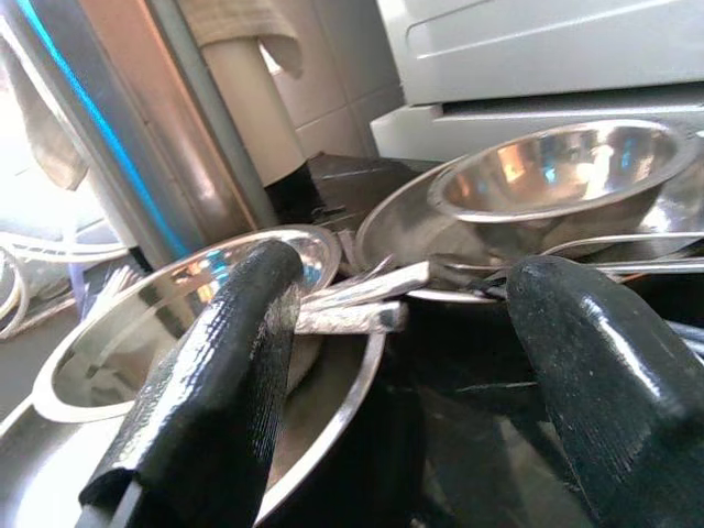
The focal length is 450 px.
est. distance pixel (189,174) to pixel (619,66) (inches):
12
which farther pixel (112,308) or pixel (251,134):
pixel (251,134)
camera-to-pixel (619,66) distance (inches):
11
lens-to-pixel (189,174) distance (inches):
13
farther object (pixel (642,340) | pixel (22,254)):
pixel (22,254)
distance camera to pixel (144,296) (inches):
9
